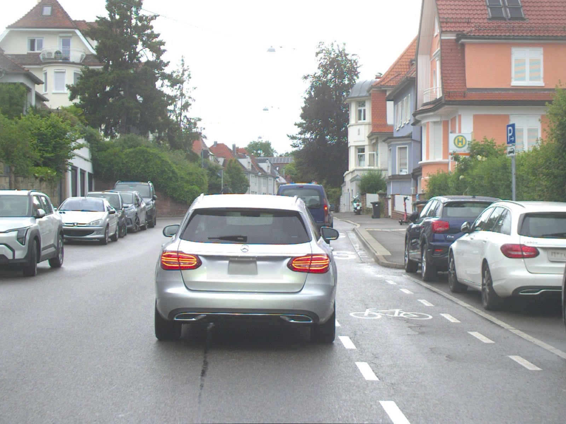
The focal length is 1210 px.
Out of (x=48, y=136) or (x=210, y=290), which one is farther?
(x=48, y=136)

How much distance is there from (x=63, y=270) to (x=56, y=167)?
27661mm

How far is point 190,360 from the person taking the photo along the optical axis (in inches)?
419

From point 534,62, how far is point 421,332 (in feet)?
143

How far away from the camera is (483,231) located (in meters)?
17.8

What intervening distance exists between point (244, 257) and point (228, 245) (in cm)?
18

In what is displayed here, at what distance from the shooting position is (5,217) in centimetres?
2209

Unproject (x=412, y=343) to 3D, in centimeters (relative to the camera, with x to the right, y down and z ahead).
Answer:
(131, 133, 1228)

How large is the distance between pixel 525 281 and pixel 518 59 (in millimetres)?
41375

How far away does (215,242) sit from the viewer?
10971mm

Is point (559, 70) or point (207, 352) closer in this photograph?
point (207, 352)

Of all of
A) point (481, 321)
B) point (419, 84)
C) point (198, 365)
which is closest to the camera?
point (198, 365)

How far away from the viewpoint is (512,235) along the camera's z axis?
15.9m

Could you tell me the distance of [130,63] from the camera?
73.7 meters

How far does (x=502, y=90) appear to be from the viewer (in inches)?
2156

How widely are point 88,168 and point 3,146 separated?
52.0 ft

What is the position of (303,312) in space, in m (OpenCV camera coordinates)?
(0.18, 0.89, 10.75)

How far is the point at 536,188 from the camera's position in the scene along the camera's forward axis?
28761mm

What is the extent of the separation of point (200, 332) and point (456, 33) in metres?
46.4

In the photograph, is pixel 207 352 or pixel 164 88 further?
pixel 164 88

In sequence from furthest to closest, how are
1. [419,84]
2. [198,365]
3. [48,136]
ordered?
1. [419,84]
2. [48,136]
3. [198,365]

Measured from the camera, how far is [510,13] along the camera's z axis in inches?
2212

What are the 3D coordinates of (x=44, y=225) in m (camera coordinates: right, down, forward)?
(-4.34, 0.24, 22.05)
